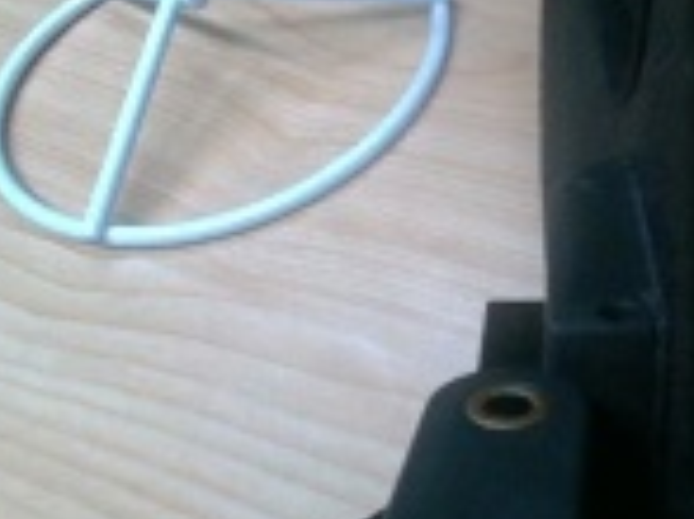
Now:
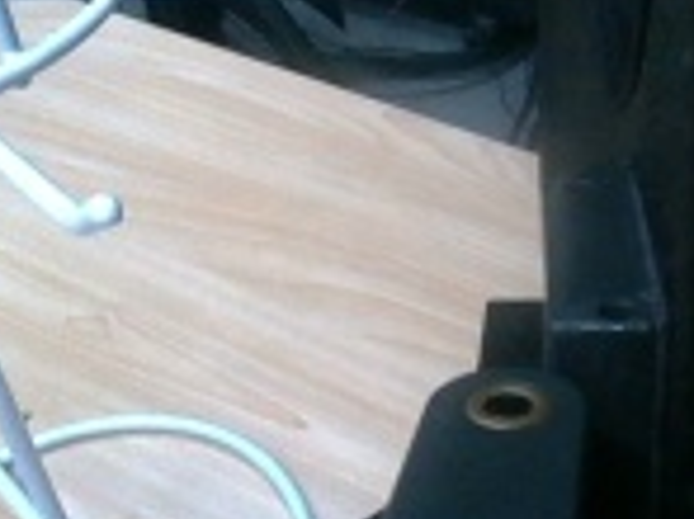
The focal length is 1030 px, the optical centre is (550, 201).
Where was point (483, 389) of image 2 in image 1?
on the gripper
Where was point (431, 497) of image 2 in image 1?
on the gripper
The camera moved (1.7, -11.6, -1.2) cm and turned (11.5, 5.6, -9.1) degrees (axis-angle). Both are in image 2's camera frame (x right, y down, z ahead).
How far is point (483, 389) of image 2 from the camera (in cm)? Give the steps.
Same point in image 1: it moves with the camera, so can't triangulate
Estimated depth ≈ 7.7 cm
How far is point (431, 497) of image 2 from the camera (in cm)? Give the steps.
Same point in image 1: it moves with the camera, so can't triangulate
Estimated depth ≈ 6.5 cm
